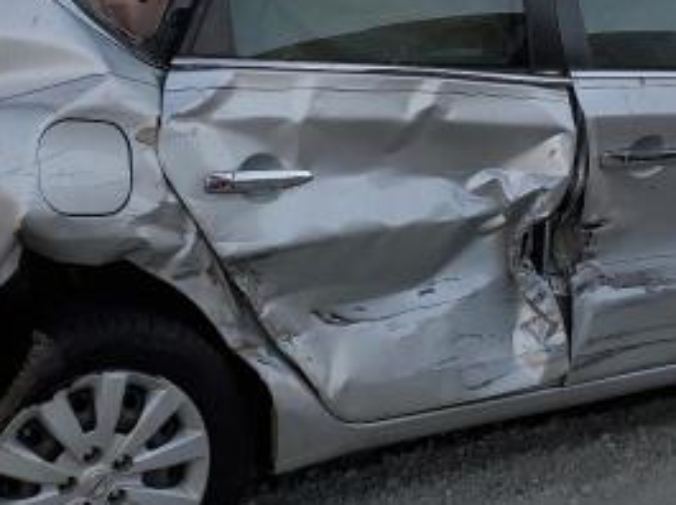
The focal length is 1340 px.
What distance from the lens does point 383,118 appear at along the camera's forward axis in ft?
10.5

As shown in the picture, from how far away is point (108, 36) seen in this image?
2.94 m

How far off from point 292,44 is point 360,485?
1.27m

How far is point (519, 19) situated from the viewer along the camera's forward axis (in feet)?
11.3

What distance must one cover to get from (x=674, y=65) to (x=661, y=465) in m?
1.14

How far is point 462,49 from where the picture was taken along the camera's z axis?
3361 millimetres

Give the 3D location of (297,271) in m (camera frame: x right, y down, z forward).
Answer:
(-0.09, 0.04, 3.11)

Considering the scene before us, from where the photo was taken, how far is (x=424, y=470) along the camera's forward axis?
3787mm

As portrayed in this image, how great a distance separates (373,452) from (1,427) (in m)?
1.33

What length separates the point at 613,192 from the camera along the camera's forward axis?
3525 millimetres

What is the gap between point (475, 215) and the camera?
3.34m

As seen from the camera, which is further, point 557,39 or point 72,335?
point 557,39

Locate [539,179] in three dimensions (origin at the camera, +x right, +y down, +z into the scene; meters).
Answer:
(0.51, -0.19, 3.41)

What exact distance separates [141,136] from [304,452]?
2.91ft

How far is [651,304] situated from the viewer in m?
3.68

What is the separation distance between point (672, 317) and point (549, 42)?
2.82 ft

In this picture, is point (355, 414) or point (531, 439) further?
point (531, 439)

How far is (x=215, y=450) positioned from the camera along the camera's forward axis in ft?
10.3

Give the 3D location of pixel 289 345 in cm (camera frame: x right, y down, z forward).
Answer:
(-11, 22, 316)

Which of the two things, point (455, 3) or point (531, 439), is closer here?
point (455, 3)

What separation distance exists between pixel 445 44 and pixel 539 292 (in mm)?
694
